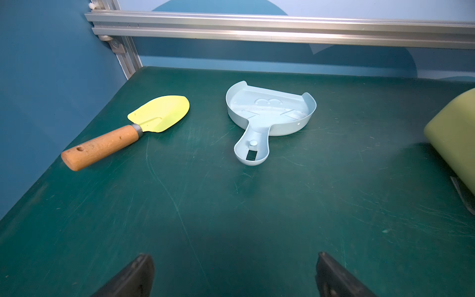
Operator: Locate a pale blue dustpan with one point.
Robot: (269, 110)
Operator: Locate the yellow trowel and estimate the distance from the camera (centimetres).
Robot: (159, 113), 27.2 cm
